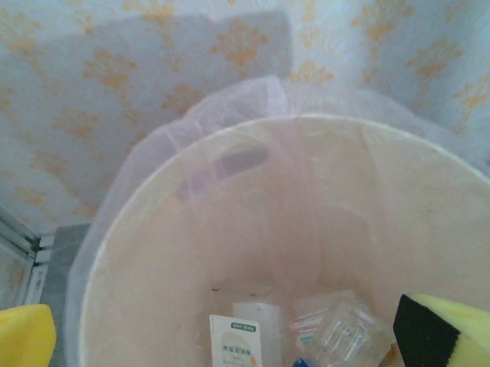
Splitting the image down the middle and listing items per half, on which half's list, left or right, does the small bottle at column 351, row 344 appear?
right
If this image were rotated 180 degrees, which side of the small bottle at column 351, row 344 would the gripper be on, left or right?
right
